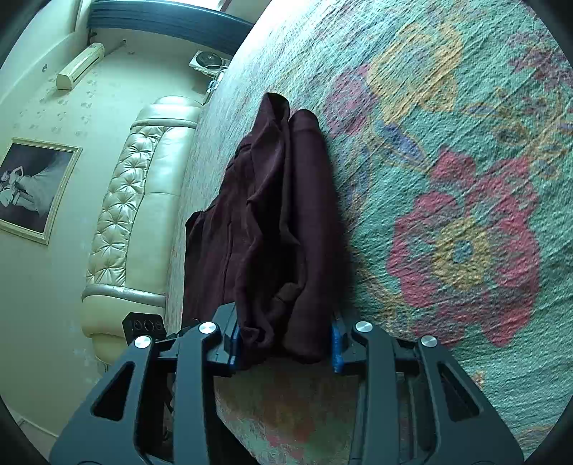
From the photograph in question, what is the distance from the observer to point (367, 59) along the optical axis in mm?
123

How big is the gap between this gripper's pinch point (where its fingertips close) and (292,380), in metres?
0.074

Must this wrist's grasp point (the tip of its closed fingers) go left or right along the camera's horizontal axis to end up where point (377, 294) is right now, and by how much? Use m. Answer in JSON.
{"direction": "right", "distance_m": 0.043}

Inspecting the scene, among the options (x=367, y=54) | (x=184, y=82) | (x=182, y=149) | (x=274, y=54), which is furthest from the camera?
(x=184, y=82)

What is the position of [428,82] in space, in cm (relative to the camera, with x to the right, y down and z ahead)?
(7.7, -8.4, 8.3)

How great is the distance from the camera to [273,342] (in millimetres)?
91

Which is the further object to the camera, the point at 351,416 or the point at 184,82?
the point at 184,82

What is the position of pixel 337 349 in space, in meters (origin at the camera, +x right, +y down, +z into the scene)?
(0.019, 0.043, 0.075)

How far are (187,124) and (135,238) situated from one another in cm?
88.9

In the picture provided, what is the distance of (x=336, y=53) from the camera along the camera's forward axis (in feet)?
0.513

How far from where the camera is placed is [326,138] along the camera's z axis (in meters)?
0.155

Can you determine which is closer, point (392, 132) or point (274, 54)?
point (392, 132)

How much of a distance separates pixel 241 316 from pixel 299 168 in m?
0.089

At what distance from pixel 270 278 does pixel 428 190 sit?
0.290ft

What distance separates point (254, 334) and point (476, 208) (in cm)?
10.7

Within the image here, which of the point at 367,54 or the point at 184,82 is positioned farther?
the point at 184,82

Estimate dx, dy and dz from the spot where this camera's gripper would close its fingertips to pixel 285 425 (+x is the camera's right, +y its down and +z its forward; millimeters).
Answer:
(-3, 121, 4)

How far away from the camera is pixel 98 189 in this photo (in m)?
1.239

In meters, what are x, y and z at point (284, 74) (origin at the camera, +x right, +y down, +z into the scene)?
(-0.005, -0.222, 0.251)

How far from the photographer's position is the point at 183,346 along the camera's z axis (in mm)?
67

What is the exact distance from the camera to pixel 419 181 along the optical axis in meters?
0.090

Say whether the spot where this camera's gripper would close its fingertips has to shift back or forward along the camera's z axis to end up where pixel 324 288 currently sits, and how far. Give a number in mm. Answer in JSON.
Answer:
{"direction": "back", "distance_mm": 29}

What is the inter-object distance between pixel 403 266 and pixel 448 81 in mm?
102

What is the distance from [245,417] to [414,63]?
0.357 meters

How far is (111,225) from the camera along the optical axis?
3.470ft

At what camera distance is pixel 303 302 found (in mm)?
97

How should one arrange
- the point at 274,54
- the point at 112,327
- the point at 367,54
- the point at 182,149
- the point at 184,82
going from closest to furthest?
the point at 367,54 < the point at 274,54 < the point at 112,327 < the point at 182,149 < the point at 184,82
